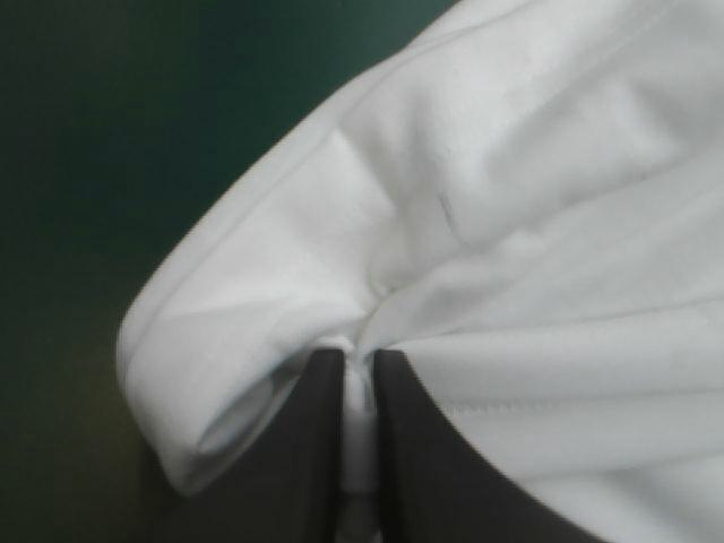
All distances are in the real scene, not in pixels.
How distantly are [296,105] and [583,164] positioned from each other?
68 millimetres

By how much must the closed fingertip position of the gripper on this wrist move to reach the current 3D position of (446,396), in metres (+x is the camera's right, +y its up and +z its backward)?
(0.018, -0.003, -0.005)

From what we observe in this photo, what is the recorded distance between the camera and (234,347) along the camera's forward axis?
0.382ft

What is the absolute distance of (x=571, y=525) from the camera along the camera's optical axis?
0.062 metres

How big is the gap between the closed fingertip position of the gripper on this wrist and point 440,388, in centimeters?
1.8

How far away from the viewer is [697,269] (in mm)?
131

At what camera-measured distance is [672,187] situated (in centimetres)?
13.2

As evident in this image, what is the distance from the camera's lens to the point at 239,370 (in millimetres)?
115

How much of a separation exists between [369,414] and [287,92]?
0.247 feet

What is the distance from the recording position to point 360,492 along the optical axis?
0.357 feet

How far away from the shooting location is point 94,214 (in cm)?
13.1

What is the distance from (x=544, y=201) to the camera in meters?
0.128

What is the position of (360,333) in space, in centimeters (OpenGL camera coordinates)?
(0.1, -2.0, -12.4)

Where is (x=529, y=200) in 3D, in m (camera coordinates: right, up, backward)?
(0.039, 0.010, -0.127)

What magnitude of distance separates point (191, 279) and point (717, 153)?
0.408ft

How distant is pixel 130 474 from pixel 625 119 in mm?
140

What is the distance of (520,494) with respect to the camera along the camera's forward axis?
0.069 meters

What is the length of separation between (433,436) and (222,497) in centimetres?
3.2

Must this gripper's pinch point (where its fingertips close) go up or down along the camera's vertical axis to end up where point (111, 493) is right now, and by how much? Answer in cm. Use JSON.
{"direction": "down", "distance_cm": 2.6}

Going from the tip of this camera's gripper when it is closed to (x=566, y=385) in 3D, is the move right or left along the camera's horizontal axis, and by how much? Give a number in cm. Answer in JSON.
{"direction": "right", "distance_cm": 4.5}

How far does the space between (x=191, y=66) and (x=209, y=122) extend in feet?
0.046

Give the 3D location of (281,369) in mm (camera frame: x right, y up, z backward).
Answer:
(-16, -27, -120)
